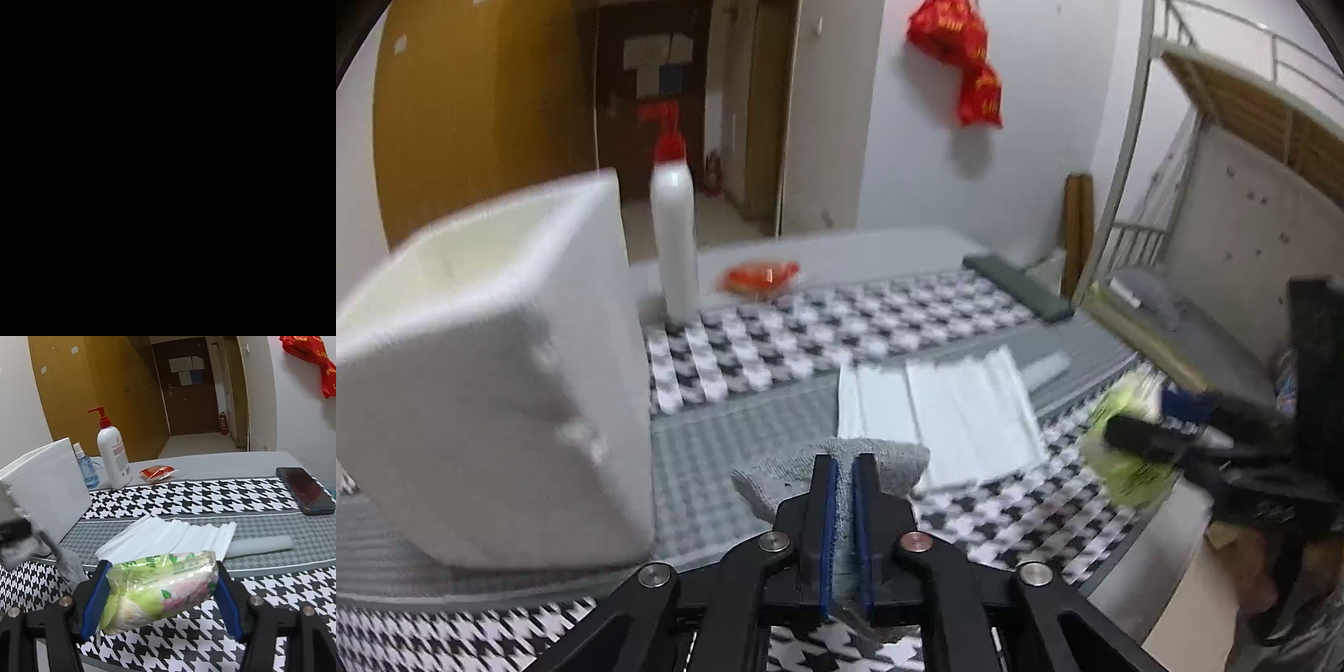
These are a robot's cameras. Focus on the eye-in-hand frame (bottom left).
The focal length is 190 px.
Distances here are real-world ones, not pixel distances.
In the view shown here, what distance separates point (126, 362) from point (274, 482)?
2263 millimetres

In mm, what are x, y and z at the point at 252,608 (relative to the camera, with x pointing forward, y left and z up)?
(68, -37, -45)

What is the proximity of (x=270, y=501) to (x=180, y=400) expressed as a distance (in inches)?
145.23

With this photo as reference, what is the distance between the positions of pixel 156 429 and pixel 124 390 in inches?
47.13

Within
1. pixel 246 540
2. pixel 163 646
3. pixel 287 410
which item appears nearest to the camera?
pixel 163 646

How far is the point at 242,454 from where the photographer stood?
1.640 ft

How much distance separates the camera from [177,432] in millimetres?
3770

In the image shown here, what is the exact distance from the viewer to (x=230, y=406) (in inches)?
110.06

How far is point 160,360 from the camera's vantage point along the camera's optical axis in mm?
2943

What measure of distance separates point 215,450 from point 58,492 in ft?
8.879

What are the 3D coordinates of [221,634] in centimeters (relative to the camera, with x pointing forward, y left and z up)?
(14.7, -5.4, -12.5)

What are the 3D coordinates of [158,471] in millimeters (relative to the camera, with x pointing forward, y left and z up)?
(423, 22, 72)

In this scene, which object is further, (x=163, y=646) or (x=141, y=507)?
(x=141, y=507)

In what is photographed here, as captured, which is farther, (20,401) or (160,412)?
(160,412)

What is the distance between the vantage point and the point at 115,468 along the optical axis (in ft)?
1.365

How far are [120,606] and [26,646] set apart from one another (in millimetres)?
59

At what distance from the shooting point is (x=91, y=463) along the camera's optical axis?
475 millimetres

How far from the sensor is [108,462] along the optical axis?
0.405 m

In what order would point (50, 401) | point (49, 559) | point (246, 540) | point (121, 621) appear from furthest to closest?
1. point (50, 401)
2. point (49, 559)
3. point (246, 540)
4. point (121, 621)

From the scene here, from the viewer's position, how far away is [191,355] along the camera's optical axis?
109.84 inches

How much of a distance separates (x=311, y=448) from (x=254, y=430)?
0.689 metres

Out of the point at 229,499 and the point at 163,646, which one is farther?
the point at 229,499

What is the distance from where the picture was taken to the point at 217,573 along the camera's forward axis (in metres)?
0.099
